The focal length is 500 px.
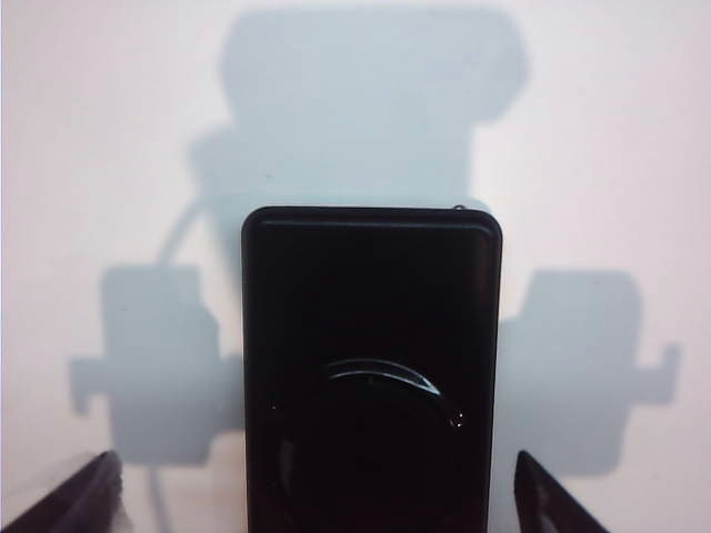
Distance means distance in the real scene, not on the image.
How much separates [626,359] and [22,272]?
183mm

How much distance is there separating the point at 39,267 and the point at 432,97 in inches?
4.98

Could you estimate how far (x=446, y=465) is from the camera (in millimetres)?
138

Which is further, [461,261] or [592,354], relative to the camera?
[592,354]

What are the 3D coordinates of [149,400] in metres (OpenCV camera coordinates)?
(-0.066, 0.042, 0.159)

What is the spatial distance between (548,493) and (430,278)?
0.198 feet

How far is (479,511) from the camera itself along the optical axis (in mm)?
143

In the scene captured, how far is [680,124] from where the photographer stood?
5.55 inches

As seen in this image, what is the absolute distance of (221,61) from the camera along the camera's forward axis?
0.464 feet

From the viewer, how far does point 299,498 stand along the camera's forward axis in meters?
0.141

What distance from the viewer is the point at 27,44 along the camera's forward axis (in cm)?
14.2

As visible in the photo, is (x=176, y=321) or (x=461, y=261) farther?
(x=176, y=321)

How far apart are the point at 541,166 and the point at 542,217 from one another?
0.048ft

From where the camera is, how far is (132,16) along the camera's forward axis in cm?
14.0

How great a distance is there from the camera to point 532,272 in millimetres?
149

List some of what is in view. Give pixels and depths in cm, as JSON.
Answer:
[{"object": "power bank", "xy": [371, 366], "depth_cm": 13.5}]

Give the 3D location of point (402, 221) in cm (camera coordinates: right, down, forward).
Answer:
(1.1, -1.1, 13.1)
